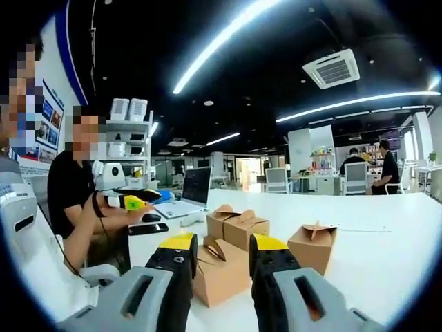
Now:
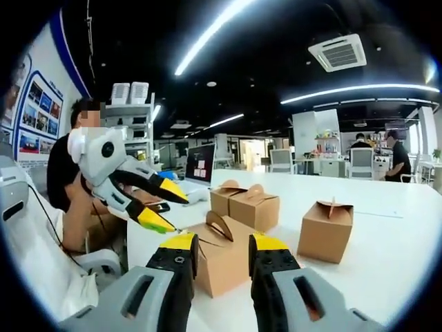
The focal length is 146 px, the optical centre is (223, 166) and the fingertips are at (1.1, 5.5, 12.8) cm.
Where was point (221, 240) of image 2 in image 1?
[215, 260]
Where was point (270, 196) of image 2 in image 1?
[261, 219]
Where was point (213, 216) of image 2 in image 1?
[209, 239]
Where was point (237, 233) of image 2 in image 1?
[230, 254]
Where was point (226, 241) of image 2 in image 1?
[220, 261]
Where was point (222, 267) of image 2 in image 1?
[216, 281]
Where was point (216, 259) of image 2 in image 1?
[212, 275]
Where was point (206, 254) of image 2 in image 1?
[203, 270]
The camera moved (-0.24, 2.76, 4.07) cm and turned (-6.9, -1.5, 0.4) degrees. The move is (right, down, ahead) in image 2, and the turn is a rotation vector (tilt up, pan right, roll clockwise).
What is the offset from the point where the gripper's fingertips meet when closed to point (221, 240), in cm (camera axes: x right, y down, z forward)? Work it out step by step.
In image 1: (215, 260)
Lens distortion: too large to triangulate
Depth by eye: about 17.5 cm
Right of the camera: about -0.3 cm
Down from the camera: about 9.8 cm
From the fingertips = (right, down, depth) - fingertips = (-0.3, 9.8, 17.5) - (1.1, 5.5, 12.8) = (-1.4, 4.3, 4.7) cm
Would the fingertips close on that exact spot? no
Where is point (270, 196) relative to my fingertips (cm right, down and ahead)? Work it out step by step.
In image 1: (261, 219)
Lens distortion: small
With the camera's turn undone = (261, 219) rotated by (6.9, 1.5, -0.4) degrees = (264, 200)
Shift in x = 264 - 270 = -6 px, too small to triangulate
Depth by eye: about 35.3 cm
Right of the camera: about 12.0 cm
Down from the camera: about 7.4 cm
From the fingertips = (right, down, depth) - fingertips = (12.0, 7.4, 35.3) - (1.1, 5.5, 12.8) = (10.9, 1.9, 22.5) cm
Would the fingertips close on that exact spot? no
